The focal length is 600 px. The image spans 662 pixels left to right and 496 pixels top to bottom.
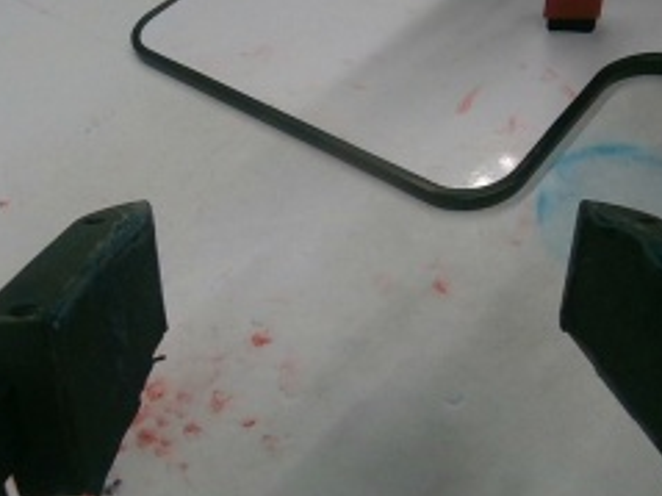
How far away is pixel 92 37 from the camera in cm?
24.0

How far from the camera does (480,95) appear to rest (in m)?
0.182

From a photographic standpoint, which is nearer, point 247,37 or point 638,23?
point 638,23

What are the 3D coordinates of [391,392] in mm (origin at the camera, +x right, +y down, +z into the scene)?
(14, 32, 133)

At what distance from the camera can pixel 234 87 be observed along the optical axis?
0.202 metres

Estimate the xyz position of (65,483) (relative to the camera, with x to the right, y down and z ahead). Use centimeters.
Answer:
(-3.6, 3.2, 7.9)

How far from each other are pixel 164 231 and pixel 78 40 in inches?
4.53

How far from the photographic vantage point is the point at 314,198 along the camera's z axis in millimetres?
171

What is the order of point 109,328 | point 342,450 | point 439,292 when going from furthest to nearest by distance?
point 439,292
point 342,450
point 109,328

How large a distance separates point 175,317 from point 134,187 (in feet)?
0.171

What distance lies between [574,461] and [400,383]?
0.128ft

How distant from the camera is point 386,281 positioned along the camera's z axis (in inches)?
5.94

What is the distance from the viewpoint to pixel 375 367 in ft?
0.450

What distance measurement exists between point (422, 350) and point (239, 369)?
0.043m

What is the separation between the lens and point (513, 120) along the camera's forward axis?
0.174 meters

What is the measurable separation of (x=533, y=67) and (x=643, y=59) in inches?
1.26

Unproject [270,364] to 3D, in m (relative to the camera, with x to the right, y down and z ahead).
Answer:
(-0.014, 0.028, 0.141)

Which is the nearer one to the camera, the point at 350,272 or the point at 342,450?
the point at 342,450

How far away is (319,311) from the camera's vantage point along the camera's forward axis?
0.148 metres

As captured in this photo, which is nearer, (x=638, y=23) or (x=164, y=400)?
(x=164, y=400)

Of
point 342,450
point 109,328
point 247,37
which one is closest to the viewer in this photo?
point 109,328

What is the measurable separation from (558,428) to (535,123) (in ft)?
0.290

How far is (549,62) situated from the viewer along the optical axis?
187mm
